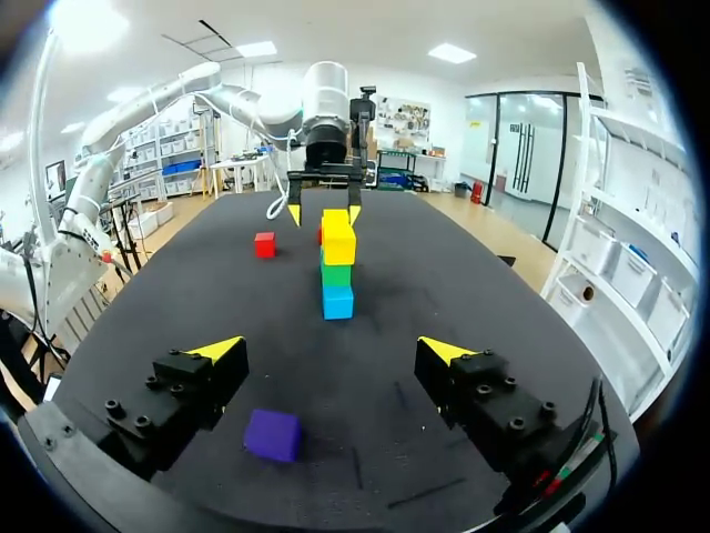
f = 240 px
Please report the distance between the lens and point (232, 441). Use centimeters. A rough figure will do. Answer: 12 cm
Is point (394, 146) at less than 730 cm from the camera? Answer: yes
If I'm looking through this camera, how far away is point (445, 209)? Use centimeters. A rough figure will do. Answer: 343 cm
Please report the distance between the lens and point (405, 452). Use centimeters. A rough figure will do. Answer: 12 cm
